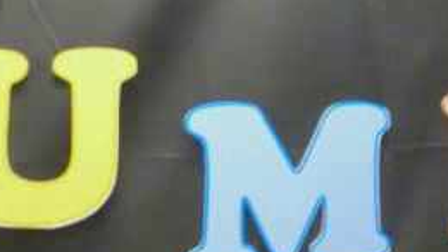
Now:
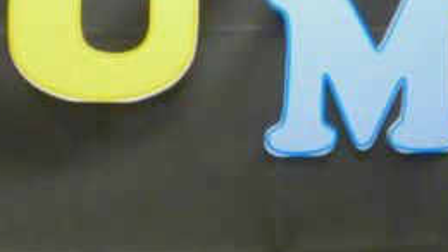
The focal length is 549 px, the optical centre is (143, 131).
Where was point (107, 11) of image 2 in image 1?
[33, 140]
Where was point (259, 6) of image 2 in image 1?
[178, 133]
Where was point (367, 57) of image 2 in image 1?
[286, 179]
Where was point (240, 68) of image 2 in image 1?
[161, 192]
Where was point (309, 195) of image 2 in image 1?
out of view
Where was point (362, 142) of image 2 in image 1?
out of view
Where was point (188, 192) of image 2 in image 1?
out of view
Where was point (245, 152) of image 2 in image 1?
out of view
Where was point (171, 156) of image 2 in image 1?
out of view
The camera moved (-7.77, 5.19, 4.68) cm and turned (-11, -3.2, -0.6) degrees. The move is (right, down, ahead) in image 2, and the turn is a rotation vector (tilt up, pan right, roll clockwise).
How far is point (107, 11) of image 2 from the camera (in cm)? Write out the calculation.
Same point in image 1: (33, 140)
Lens distortion: too large to triangulate
Depth by eye ≈ 87.2 cm
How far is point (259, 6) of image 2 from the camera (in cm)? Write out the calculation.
Same point in image 1: (178, 133)
Lens distortion: too large to triangulate
Depth by eye ≈ 85.0 cm
